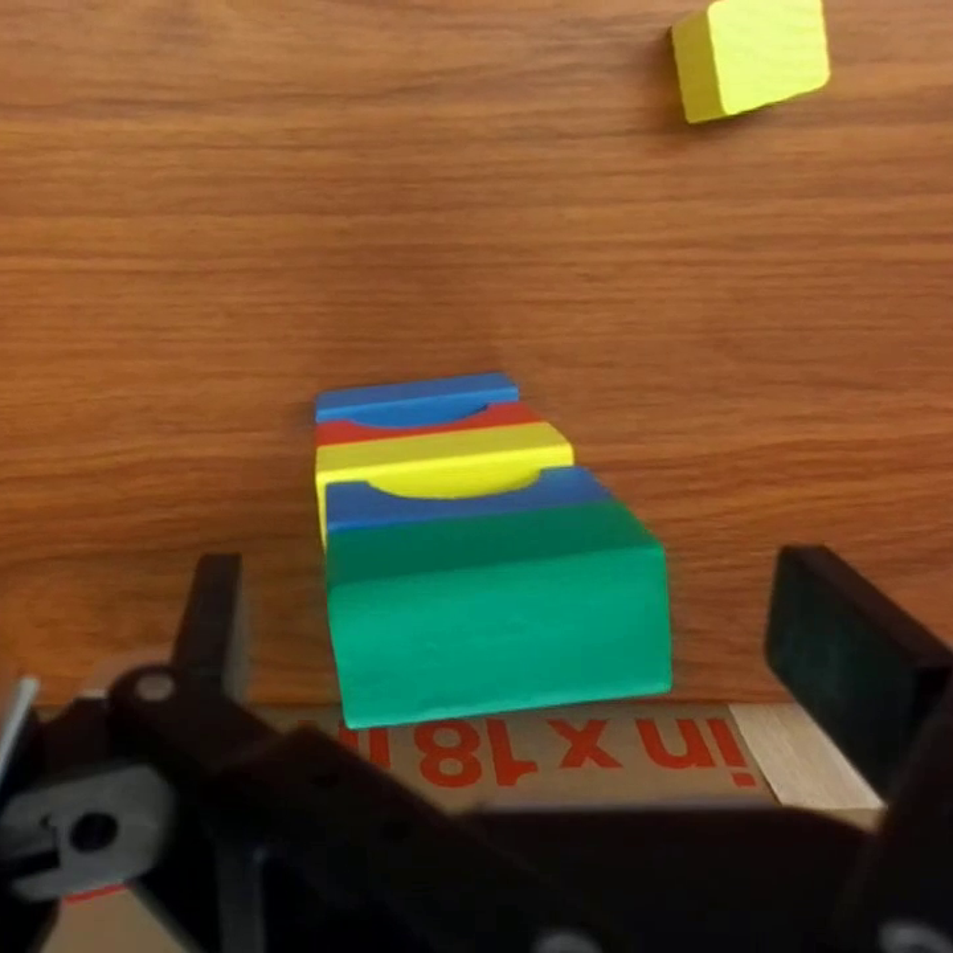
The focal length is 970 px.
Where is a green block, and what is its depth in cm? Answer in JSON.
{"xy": [498, 610], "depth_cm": 17.4}
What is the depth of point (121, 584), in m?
0.332
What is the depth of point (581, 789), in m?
0.333
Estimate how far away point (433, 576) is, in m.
0.177
